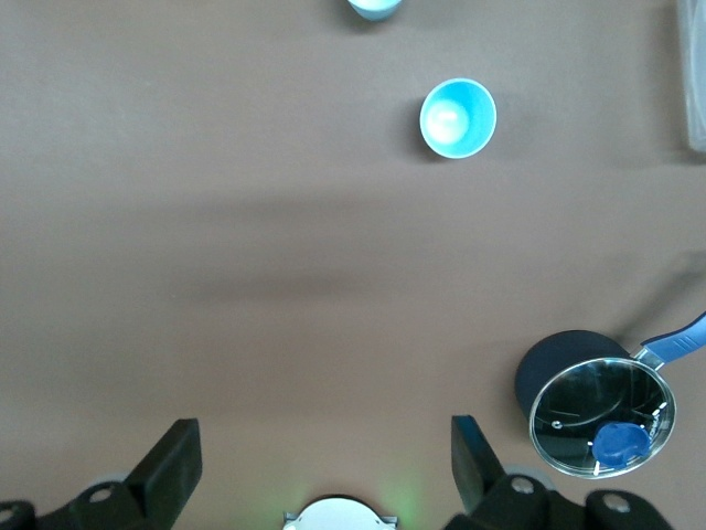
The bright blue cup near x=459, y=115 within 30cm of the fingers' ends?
No
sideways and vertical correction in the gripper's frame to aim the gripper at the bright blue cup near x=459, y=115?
Right by 13.3cm and up by 19.5cm
